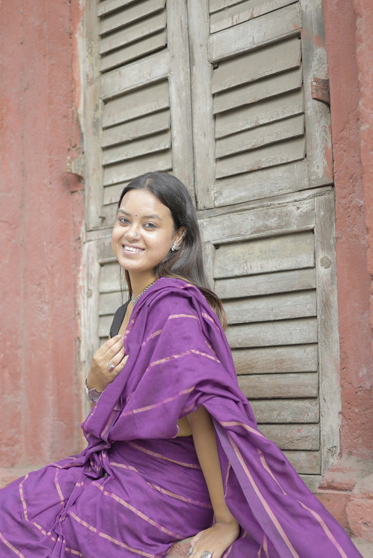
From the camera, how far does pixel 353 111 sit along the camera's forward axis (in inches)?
98.0

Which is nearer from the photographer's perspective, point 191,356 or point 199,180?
point 191,356

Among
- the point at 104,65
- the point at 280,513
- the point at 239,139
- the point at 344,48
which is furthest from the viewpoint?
the point at 104,65

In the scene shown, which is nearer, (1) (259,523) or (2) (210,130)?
(1) (259,523)

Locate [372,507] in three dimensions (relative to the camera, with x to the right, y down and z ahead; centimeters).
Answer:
(51, 63, 217)

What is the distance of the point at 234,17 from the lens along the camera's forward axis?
121 inches

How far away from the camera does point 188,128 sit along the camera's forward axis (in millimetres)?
3188

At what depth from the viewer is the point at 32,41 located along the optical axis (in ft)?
11.8

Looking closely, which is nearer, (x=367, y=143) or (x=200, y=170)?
(x=367, y=143)

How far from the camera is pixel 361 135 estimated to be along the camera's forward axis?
2.29 m

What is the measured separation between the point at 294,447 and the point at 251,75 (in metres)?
1.41

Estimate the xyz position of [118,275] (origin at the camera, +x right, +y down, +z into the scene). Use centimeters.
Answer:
(-30, -1, 339)

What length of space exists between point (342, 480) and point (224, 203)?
1.19 meters

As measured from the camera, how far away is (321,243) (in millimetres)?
2746

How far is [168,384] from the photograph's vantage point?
2237mm

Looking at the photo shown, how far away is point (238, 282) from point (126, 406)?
2.74 ft

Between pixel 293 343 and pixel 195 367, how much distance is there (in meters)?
0.65

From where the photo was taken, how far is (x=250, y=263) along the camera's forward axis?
2939mm

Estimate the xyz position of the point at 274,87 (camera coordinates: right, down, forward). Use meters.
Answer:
(0.33, -0.72, 2.93)

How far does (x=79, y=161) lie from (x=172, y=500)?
1.78 meters

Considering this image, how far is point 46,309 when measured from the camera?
3499 millimetres

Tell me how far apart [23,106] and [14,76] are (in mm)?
150

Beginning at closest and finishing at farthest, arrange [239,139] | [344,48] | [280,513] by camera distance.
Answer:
[280,513], [344,48], [239,139]
